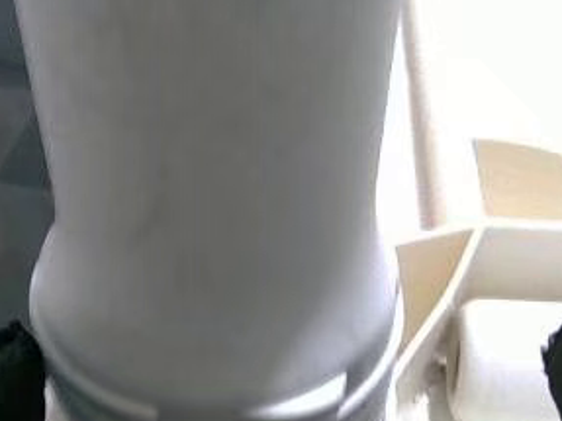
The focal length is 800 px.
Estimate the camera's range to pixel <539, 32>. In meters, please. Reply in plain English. Pixel <539, 32> has a depth from the camera of 0.261 m.
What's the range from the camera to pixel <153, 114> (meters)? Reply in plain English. From the lens, pixel <153, 114> is about 0.064 m away.
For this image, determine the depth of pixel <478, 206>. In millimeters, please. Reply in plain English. Pixel <478, 206> is at a depth of 140 mm.
